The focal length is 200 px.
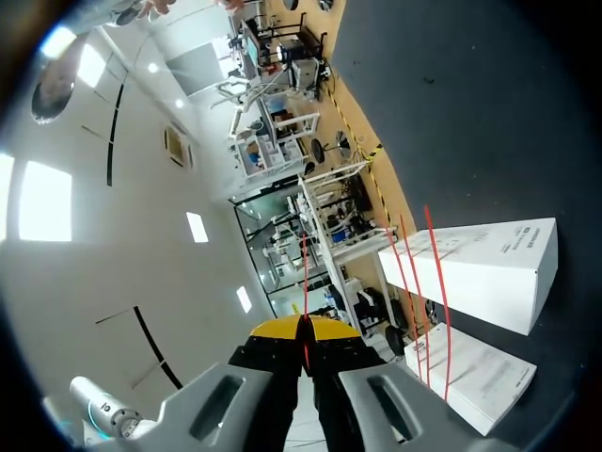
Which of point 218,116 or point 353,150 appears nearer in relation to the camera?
point 353,150

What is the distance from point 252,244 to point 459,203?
2.014 meters

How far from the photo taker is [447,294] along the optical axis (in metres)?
0.171

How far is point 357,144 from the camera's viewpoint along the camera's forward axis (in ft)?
6.394

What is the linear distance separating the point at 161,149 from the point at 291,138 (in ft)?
7.544

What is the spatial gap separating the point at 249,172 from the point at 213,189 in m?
1.069

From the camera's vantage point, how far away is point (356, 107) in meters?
1.628

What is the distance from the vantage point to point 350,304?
71.61 inches

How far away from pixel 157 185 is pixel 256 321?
3.937m

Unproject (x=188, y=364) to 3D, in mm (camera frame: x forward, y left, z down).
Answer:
(1598, 1359, 1555)

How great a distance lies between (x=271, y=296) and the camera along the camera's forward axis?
19.149 feet

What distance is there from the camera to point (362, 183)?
2219 mm

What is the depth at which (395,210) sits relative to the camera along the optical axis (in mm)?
1755

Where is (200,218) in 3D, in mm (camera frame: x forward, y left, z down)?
(3655, 2151, -236)

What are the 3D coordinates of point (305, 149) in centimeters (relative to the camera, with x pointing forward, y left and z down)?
(425.6, 1.7, -184.6)

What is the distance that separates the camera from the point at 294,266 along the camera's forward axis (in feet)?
10.601

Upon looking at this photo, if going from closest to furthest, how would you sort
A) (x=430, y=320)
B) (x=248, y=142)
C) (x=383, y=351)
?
(x=430, y=320) → (x=383, y=351) → (x=248, y=142)

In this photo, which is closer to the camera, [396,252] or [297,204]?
[396,252]

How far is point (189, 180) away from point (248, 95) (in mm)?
2376

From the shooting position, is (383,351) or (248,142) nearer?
(383,351)

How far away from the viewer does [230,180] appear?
14.901 ft

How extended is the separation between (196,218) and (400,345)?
12.408 ft

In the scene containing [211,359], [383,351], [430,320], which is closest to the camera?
[430,320]
